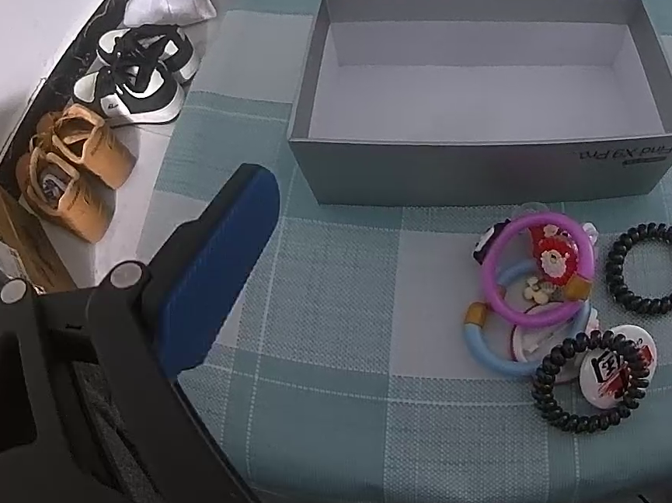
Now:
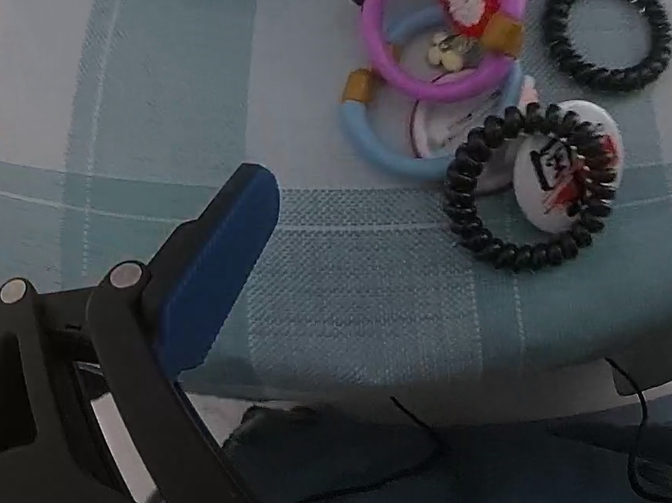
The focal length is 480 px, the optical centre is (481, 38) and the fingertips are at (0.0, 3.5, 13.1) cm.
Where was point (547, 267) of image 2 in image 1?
[598, 430]
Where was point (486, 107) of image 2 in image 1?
[563, 328]
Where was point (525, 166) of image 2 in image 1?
[588, 368]
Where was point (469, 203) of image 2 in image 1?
[548, 391]
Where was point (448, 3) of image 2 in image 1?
[540, 261]
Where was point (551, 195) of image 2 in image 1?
[604, 385]
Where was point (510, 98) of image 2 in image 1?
[580, 325]
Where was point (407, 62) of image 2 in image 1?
[509, 296]
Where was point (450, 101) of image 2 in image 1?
[539, 326]
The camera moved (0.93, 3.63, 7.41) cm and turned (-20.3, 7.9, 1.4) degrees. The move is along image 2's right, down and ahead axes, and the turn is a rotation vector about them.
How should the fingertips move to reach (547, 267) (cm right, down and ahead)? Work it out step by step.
In image 1: (598, 430)
Lens distortion: too large to triangulate
Depth by eye ≈ 13.7 cm
Right of the camera ≈ 2.1 cm
Down from the camera ≈ 7.2 cm
Offset = (right, down, depth) - fingertips = (2.1, 7.2, 13.7) - (0.0, 3.5, 13.1) = (2.1, 3.7, 0.6) cm
Would the fingertips close on that exact spot? no
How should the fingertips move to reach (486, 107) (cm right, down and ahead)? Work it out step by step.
In image 1: (563, 328)
Lens distortion: too large to triangulate
Depth by eye ≈ 15.5 cm
Right of the camera = (x - centre x) · depth / focal length = (486 - 481) · 15.5 / 480 = 0.2 cm
Down from the camera = (y - centre y) · depth / focal length = (107 - 38) · 15.5 / 480 = 2.2 cm
Offset = (right, down, depth) - fingertips = (0.2, 2.2, 15.5) - (0.0, 3.5, 13.1) = (0.2, -1.3, 2.4) cm
Would the fingertips close on that exact spot? no
